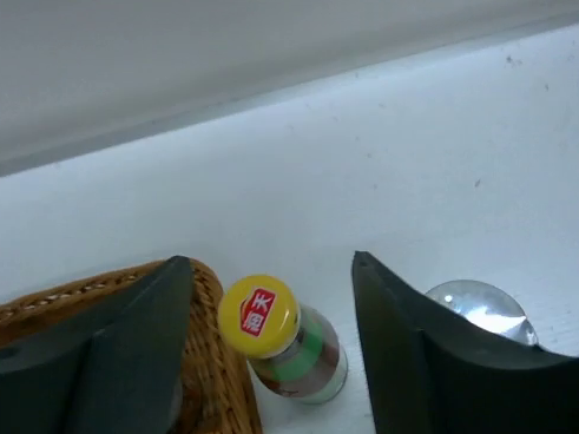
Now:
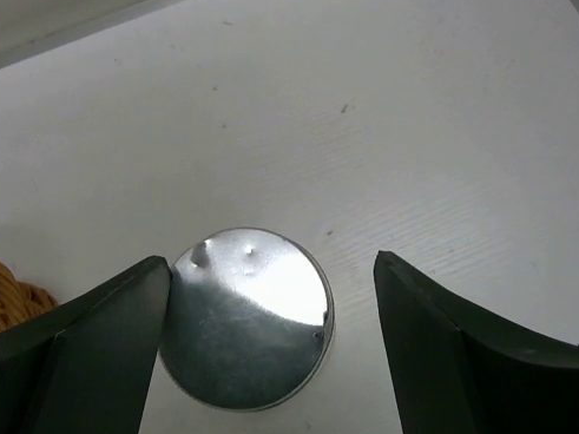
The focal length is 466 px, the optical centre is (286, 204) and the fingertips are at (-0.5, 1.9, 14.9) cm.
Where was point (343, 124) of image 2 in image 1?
[476, 195]
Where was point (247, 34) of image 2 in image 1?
[397, 115]
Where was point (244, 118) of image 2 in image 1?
[392, 182]
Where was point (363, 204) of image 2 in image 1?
[491, 263]
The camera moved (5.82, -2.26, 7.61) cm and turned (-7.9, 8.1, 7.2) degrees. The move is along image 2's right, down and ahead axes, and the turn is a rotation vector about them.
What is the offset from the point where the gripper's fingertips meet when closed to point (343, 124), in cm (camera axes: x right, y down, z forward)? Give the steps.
Match in image 1: (476, 195)
Lens distortion: small
Without the rotation = (476, 195) rotated by (7.9, -8.1, -7.2) degrees = (399, 113)
Parallax in x = 399 - 343 = 56 px
Pixels from centre = 399 - 286 = 113 px
Depth = (focal length * move right - pixels from centre * move ahead) / parallax = (466 * 5.82 - 113 * 7.61) / 56 = (2712.12 - 859.93) / 56 = 1852.19 / 56 = 33.1 cm
Right of the camera = (x - centre x) * depth / focal length = (343 - 286) * 33.1 / 466 = 4.0 cm
Down from the camera = (y - centre y) * depth / focal length = (124 - 204) * 33.1 / 466 = -5.7 cm
From the fingertips = (right, down, depth) - fingertips = (4.0, -5.7, 33.1) - (-0.5, 1.9, 14.9) = (4.5, -7.6, 18.2) cm
Would closing now pinch that exact spot? no
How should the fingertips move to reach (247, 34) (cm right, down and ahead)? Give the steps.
Match in image 1: (397, 115)
Lens distortion: small
Without the rotation = (397, 115) rotated by (7.9, -8.1, -7.2) degrees = (316, 39)
Parallax in x = 316 - 247 = 69 px
Pixels from centre = 316 - 286 = 30 px
Depth = (focal length * move right - pixels from centre * move ahead) / parallax = (466 * 5.82 - 30 * 7.61) / 69 = (2712.12 - 228.3) / 69 = 2483.82 / 69 = 36.0 cm
Right of the camera = (x - centre x) * depth / focal length = (247 - 286) * 36.0 / 466 = -3.0 cm
Down from the camera = (y - centre y) * depth / focal length = (34 - 204) * 36.0 / 466 = -13.1 cm
From the fingertips = (right, down, depth) - fingertips = (-3.0, -13.1, 36.0) - (-0.5, 1.9, 14.9) = (-2.5, -15.0, 21.1) cm
Would closing now pinch that exact spot? no
